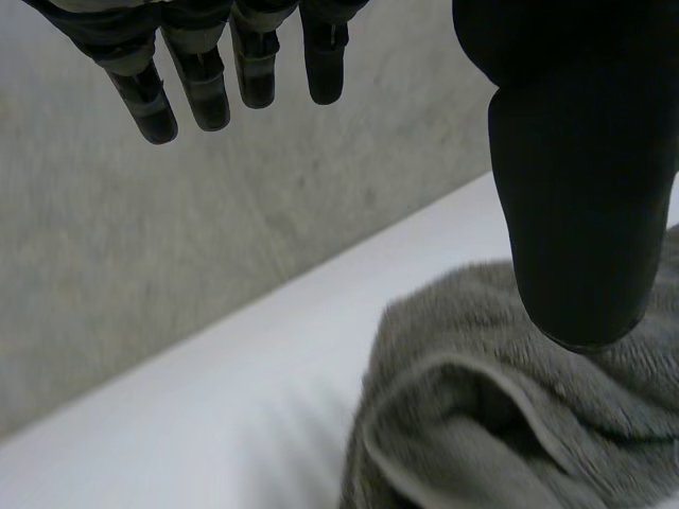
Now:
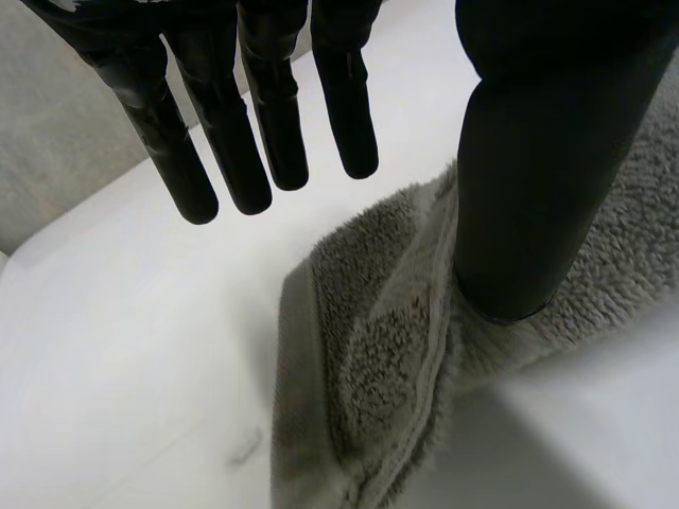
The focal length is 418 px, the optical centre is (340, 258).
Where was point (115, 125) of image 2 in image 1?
[87, 351]
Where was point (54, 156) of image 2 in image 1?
[19, 380]
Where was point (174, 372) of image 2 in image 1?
out of view
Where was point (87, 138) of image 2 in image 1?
[57, 363]
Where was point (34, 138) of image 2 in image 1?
[4, 363]
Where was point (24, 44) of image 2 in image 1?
[22, 285]
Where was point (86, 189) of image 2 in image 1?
[42, 411]
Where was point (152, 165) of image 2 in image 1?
[111, 395]
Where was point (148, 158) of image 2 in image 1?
[111, 383]
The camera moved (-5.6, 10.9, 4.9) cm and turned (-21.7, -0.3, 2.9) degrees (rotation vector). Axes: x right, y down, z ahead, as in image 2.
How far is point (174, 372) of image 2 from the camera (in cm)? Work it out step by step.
Same point in image 1: out of view, so can't triangulate
Depth ~ 25.1 cm
